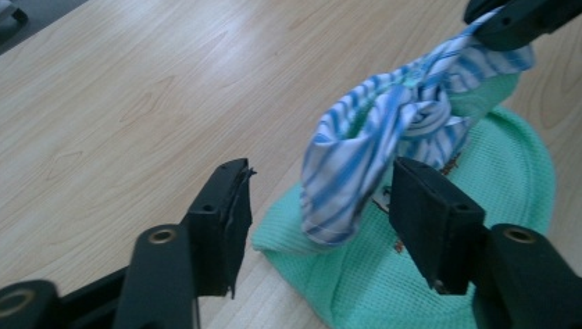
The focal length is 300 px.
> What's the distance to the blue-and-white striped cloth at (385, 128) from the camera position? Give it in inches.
That's 3.8 in.
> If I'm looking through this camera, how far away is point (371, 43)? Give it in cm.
It's 26.9 cm away.
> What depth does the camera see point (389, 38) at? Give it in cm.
Around 27.0 cm.
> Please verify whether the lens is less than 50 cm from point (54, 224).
Yes.
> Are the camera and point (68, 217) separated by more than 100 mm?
Yes.
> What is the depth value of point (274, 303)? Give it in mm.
Its depth is about 174 mm.
